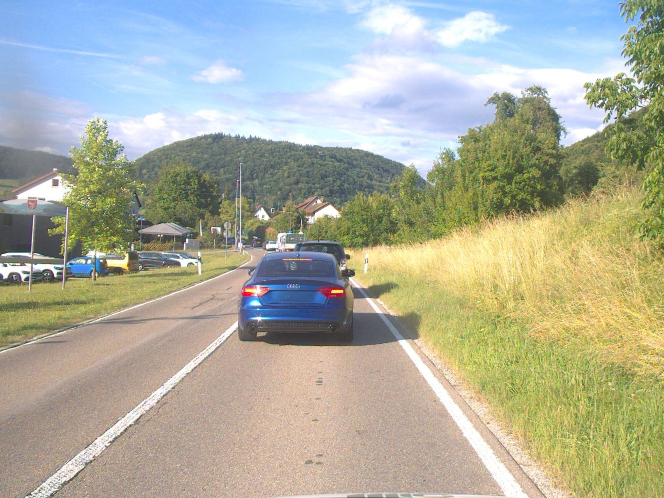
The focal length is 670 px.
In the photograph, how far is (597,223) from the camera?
1781 centimetres

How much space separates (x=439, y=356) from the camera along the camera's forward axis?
9475 millimetres

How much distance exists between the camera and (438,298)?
15861mm

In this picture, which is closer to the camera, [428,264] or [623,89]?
[623,89]

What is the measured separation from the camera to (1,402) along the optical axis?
6.51 meters

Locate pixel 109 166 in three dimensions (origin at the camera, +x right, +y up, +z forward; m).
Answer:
(-11.49, 4.09, 35.20)

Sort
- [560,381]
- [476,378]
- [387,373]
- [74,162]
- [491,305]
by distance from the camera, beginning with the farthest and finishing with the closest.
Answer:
[74,162], [491,305], [387,373], [476,378], [560,381]

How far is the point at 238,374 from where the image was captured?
7978mm

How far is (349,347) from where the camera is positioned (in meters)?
10.2

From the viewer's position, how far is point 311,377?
7.91 m

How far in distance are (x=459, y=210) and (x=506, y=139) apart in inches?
342

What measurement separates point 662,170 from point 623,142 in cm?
209

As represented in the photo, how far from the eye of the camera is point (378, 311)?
15.7 metres

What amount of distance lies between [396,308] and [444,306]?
2.38m

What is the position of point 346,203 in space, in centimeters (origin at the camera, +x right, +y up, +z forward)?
(158, 473, 7387)

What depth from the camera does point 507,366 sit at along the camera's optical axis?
7418 millimetres

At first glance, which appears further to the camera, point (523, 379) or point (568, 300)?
point (568, 300)

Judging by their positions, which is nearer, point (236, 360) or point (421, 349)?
point (236, 360)

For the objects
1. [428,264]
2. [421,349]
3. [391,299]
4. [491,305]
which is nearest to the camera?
[421,349]

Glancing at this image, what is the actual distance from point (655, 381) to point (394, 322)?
744 cm

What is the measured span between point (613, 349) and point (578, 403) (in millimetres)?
1539

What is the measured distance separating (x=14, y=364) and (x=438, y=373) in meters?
5.26

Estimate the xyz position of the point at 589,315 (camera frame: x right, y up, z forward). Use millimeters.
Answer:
(3237, -792, 8286)
